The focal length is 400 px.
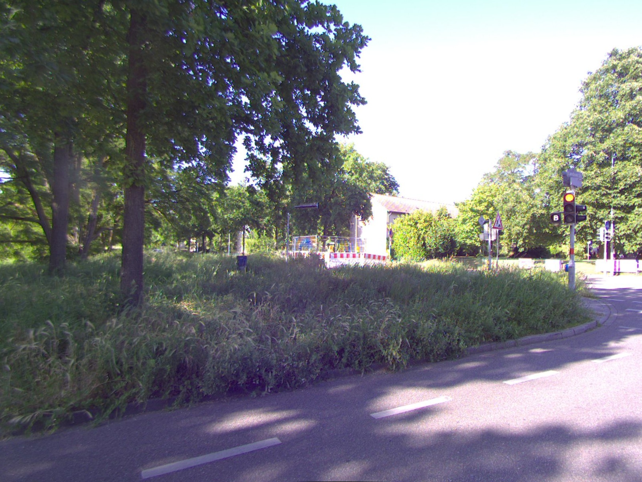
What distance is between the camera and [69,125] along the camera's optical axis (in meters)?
9.27

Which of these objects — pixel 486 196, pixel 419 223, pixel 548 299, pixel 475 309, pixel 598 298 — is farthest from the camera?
pixel 419 223

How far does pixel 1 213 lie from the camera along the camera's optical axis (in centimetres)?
1859

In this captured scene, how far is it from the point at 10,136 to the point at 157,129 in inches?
603

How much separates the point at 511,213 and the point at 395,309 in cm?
2926

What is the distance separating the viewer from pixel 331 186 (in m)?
32.8

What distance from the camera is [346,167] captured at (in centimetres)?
3222

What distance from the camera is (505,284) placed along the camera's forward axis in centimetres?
788

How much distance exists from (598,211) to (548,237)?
5.04 m

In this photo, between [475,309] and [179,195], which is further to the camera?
[179,195]

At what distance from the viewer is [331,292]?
840cm

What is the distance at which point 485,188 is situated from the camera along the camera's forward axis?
47.0 metres

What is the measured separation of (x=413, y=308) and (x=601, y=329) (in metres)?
4.32

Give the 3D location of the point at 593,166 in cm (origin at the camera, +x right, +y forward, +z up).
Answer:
(1990, 2780, 526)

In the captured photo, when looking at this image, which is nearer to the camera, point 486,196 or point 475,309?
point 475,309

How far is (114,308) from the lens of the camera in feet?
18.4

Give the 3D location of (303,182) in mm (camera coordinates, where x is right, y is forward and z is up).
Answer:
(-326, 7411, 1038)

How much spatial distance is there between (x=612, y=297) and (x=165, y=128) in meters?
14.1

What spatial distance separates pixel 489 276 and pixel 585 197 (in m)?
25.4

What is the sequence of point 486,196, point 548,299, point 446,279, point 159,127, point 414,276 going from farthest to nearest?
point 486,196 → point 414,276 → point 446,279 → point 548,299 → point 159,127

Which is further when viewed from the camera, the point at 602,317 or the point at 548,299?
the point at 602,317

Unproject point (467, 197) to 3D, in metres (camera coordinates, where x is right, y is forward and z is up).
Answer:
(15.15, 40.04, 4.30)

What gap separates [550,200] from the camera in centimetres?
3082
